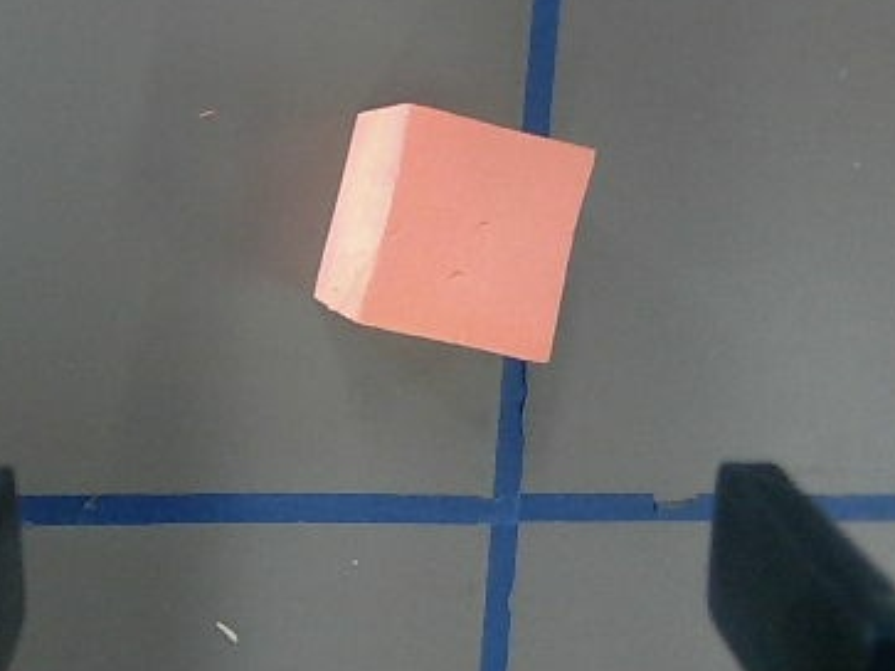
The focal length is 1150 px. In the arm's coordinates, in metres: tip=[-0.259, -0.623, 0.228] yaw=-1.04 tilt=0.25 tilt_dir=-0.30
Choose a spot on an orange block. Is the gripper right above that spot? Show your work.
Orange block: pixel (447, 247)
Spot straight below the gripper: (209, 311)
Gap right in the picture ≈ 0.061 m
Gap up in the picture ≈ 0.023 m
Picture right, in the arm's axes = (cos(yaw), sin(yaw)) = (cos(-1.04), sin(-1.04)) = (0.506, -0.862)
Picture up, in the arm's axes = (-sin(yaw), cos(yaw)) = (0.862, 0.506)
Move = gap right × picture right + gap up × picture up = 0.061 × (0.506, -0.862) + 0.023 × (0.862, 0.506) = (0.051, -0.041) m
Goal = tip + move = (-0.259, -0.623) + (0.051, -0.041) = (-0.208, -0.664) m
Length of the move = √(0.051² + (-0.041)²) = 0.065 m
Lined up (within 0.02 m)? 0.065 ≥ 0.02, so no
